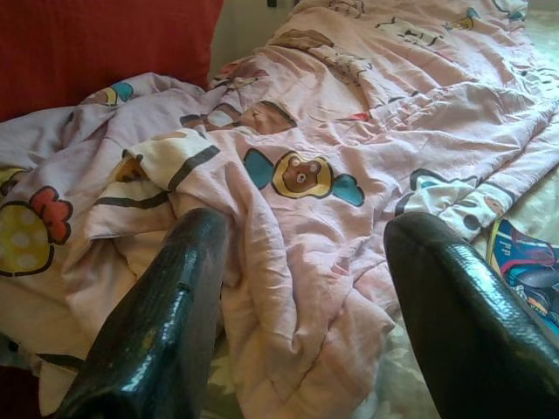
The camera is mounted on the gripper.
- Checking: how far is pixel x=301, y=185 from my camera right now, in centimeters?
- ~40.3 cm
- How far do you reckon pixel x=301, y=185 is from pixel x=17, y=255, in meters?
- ~0.277 m
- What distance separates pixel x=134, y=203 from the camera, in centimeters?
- ~31.1 cm
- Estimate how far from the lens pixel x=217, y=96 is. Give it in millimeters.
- ~673 mm
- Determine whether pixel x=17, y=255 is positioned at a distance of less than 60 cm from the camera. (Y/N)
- Y
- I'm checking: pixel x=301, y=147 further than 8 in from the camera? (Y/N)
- Y
